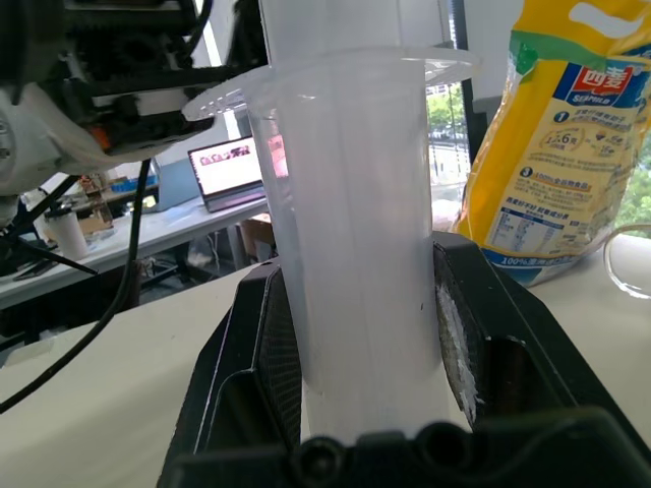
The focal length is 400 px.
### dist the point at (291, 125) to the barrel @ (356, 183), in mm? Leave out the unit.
16

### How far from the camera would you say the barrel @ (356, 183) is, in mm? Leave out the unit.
72

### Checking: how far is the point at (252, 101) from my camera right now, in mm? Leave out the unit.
74

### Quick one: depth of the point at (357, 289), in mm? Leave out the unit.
76

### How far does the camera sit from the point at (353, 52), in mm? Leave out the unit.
67

